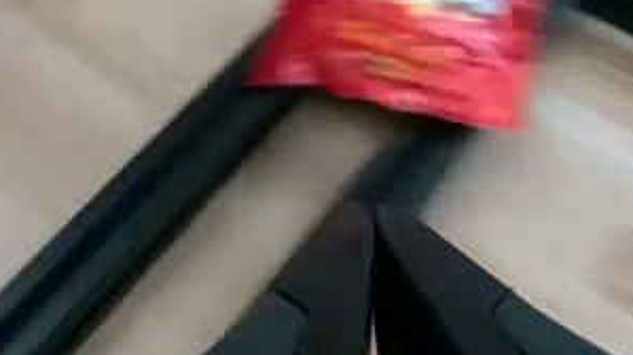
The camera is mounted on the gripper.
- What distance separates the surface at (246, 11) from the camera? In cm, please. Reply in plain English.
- In this image, the depth of the surface at (246, 11) is roughly 24.8 centimetres.
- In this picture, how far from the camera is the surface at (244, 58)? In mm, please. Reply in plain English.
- The range from the camera to the surface at (244, 58) is 214 millimetres.
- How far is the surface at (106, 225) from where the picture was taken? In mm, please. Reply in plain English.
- In camera coordinates, the surface at (106, 225) has a depth of 191 millimetres.
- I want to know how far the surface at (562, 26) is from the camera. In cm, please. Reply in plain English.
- The distance between the lens and the surface at (562, 26) is 24.2 centimetres.
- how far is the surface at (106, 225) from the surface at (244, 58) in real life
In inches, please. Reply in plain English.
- The direct distance between the surface at (244, 58) and the surface at (106, 225) works out to 2.6 inches.
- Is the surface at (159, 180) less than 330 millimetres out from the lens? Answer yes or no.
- yes
